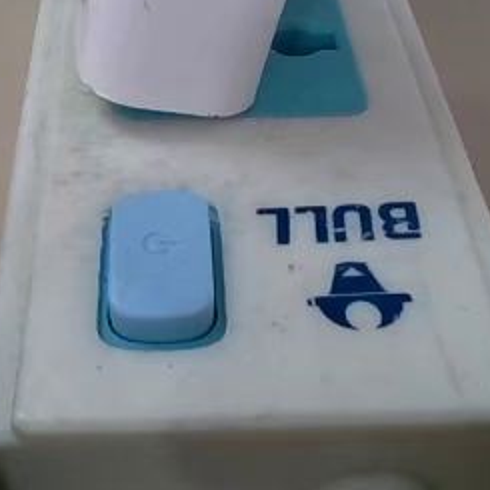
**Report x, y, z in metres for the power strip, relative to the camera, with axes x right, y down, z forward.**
(0.018, 0.013, 0.073)

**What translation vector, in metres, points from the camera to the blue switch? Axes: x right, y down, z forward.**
(-0.002, 0.002, 0.078)

